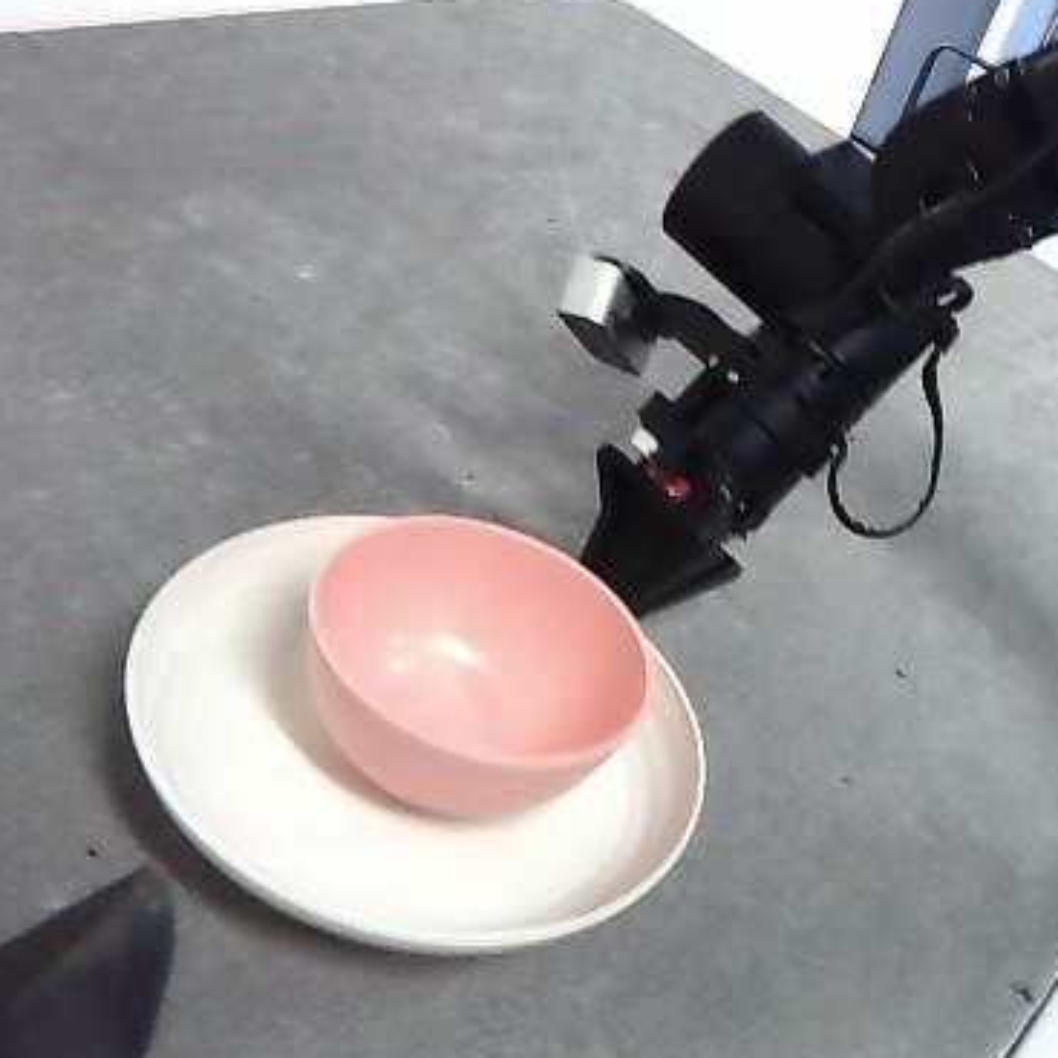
What 3D move in camera directions (left/right, up/down, forward/back) takes the bowl at <482, 670> to the position of the plate at <240, 756>? [m] Positive means left and down and forward. -> +0.08, +0.03, -0.05
Would the bowl at <482, 670> be too wide for fingers opened to 0.2 m? Yes or no? -> no
